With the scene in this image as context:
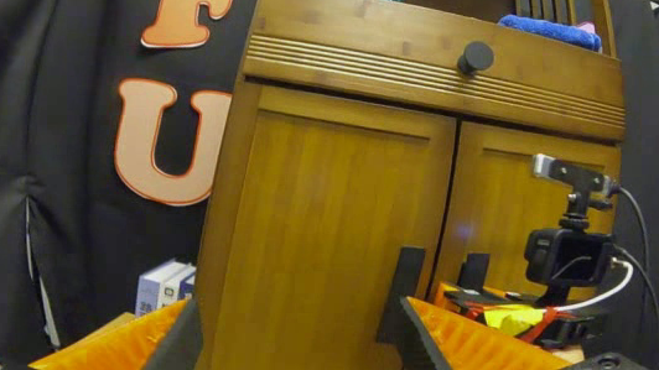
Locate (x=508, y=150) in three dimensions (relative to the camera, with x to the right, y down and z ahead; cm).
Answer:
(23.2, -4.2, 47.6)

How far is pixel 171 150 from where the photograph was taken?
86.9cm

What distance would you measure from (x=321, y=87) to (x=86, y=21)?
0.792 m

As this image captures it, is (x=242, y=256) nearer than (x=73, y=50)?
Yes

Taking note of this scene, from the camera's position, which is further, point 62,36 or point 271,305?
point 62,36

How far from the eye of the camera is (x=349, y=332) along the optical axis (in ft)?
1.597

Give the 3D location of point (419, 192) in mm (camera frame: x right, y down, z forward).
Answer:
(108, 13, 473)

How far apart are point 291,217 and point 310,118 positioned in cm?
13.5

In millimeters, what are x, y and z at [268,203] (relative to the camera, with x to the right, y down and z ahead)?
(-71, 26, 462)

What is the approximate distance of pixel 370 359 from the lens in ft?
1.632

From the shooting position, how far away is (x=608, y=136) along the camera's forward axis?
476 millimetres

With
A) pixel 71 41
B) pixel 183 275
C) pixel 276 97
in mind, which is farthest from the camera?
pixel 71 41

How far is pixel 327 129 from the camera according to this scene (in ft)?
1.516

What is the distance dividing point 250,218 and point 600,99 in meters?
0.524

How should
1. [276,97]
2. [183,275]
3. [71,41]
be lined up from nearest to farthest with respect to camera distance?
1. [276,97]
2. [183,275]
3. [71,41]

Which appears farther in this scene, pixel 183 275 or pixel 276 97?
pixel 183 275

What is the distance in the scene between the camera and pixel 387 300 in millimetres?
479

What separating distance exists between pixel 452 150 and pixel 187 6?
75.8 centimetres

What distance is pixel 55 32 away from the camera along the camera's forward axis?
0.781 metres

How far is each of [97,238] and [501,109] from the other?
3.231 ft

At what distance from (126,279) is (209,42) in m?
0.730

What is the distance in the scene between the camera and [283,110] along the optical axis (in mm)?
457

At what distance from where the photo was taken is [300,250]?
0.469m
